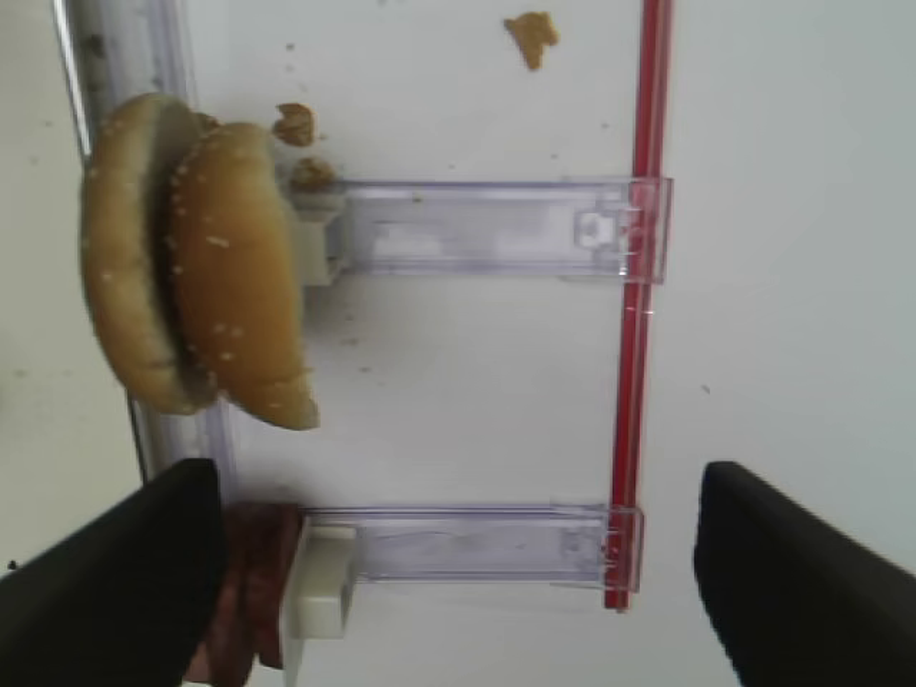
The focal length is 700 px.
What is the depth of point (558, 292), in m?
0.263
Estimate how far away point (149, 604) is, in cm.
9.4
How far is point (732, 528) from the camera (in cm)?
10.5
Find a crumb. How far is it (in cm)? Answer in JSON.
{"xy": [533, 29], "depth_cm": 23.3}
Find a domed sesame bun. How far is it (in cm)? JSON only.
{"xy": [236, 285], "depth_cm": 16.4}
